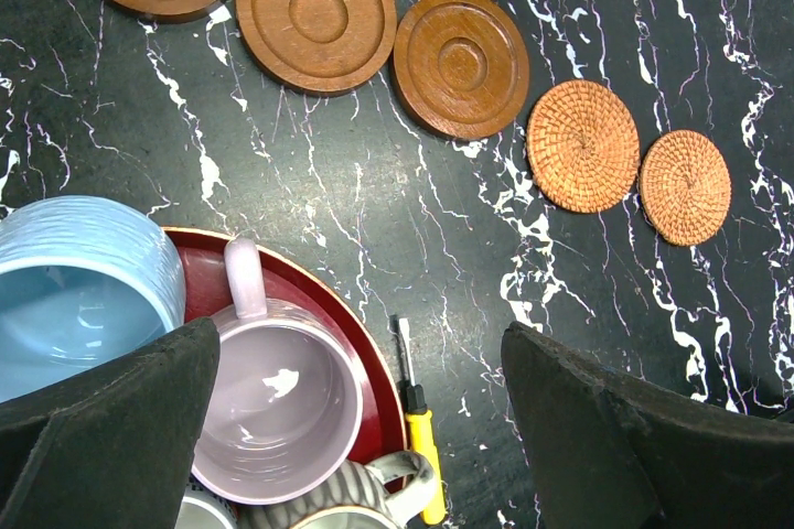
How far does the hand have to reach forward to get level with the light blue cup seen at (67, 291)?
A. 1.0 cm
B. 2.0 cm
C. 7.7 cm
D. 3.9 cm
C. 7.7 cm

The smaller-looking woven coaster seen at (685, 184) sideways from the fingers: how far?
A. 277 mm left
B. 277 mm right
B. 277 mm right

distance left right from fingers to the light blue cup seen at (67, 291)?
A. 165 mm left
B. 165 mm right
A. 165 mm left

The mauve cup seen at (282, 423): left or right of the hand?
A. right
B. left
B. left

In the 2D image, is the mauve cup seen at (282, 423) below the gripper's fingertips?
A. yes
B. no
A. yes

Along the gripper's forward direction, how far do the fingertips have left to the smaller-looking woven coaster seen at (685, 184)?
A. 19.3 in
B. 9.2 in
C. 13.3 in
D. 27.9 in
B. 9.2 in

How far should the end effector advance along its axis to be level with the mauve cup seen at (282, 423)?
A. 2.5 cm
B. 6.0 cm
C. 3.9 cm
A. 2.5 cm

